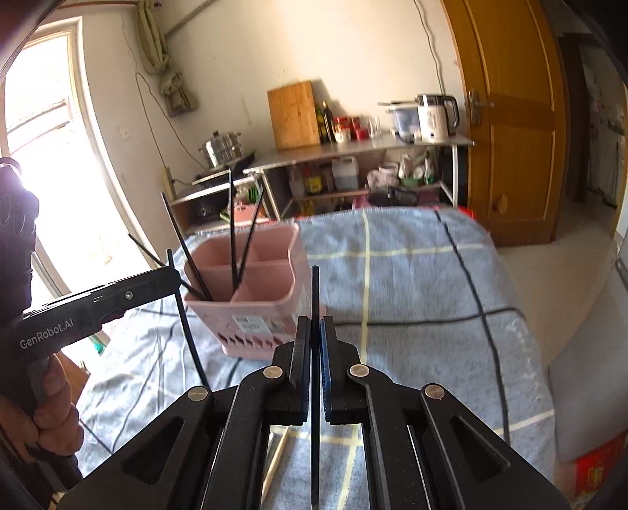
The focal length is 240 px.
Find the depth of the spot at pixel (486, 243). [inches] 14 inches
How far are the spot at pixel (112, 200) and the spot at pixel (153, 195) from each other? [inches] 12 inches
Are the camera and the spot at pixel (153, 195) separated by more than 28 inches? yes
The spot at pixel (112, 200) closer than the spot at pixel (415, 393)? no
